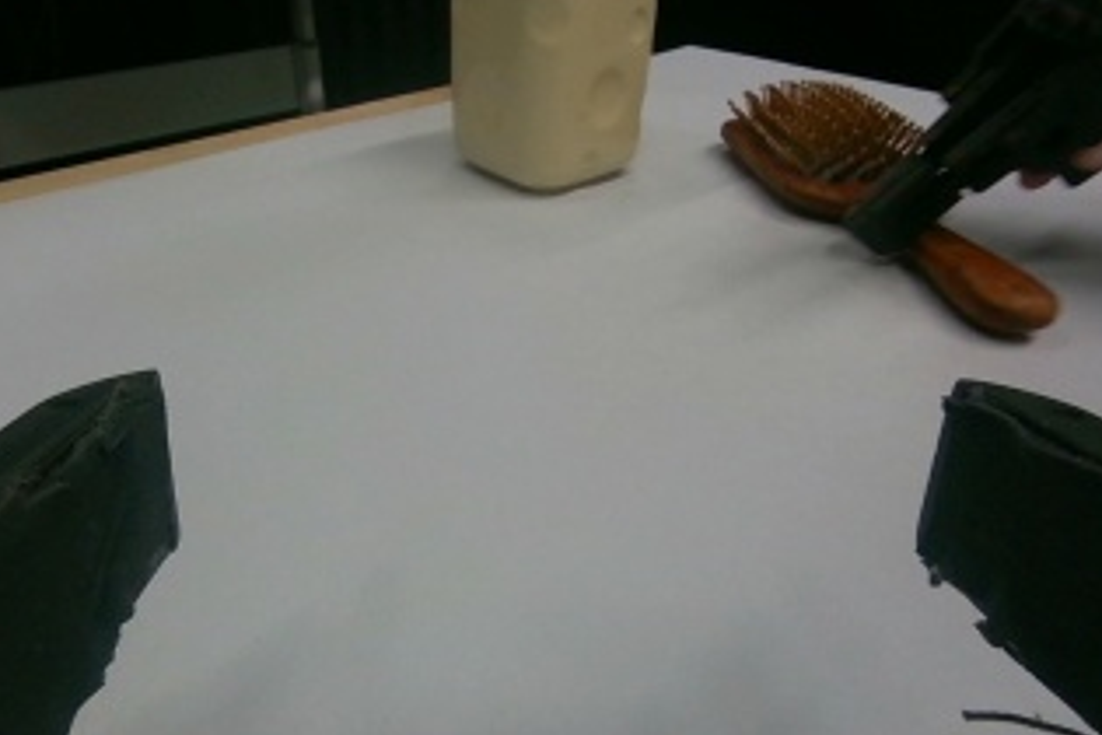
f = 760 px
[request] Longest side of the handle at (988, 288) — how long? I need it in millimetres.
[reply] close to 60 mm
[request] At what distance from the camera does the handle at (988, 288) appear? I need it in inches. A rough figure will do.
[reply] About 11 in.
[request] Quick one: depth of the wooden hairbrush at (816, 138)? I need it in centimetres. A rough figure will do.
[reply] Its depth is about 38 cm.
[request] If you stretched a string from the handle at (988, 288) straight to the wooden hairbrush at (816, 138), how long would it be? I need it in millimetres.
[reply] Looks like 139 mm.
